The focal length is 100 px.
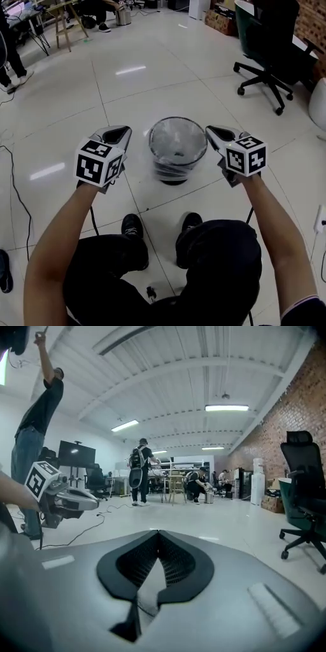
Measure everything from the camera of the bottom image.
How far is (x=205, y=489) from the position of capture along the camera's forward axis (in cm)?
259.3

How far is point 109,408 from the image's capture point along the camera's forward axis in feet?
7.19

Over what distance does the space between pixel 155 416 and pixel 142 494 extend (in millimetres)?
2728

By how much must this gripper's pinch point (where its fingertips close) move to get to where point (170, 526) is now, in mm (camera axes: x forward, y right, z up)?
(1030, 101, -416)

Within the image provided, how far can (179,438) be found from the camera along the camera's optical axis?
4.24 meters

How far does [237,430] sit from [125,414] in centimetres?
443.3

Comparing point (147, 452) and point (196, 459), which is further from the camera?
point (196, 459)

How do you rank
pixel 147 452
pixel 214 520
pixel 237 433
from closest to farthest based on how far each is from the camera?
1. pixel 214 520
2. pixel 147 452
3. pixel 237 433

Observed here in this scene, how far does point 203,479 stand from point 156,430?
290.3 centimetres

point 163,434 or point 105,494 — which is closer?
point 105,494

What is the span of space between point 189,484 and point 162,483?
251.4 centimetres

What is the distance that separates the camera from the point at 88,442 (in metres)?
2.74

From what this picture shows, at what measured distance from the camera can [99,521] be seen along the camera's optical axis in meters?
1.13

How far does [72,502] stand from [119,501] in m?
2.73

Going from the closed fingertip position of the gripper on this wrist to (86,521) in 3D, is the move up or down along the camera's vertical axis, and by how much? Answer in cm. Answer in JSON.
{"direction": "down", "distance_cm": 39.8}

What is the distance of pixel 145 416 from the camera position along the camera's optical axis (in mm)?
2832

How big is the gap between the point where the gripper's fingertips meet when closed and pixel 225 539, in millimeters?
1021

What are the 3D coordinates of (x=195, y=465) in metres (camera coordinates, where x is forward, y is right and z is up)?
(5.382, 1.882, 1.352)

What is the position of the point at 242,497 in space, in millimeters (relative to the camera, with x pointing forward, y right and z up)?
(2840, 2813, -316)

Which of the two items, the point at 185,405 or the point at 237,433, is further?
the point at 237,433

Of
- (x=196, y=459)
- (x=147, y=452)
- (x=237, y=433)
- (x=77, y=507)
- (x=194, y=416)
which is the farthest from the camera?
(x=196, y=459)

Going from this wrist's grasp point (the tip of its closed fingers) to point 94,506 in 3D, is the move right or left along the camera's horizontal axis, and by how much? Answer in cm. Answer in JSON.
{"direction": "left", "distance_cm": 15.6}

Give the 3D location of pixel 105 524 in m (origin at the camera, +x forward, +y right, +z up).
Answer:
(1.070, -0.728, -0.454)

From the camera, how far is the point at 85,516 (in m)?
1.20

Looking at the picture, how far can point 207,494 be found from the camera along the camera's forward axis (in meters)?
2.53

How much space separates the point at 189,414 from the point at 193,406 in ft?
0.94

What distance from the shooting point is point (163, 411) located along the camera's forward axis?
259.6cm
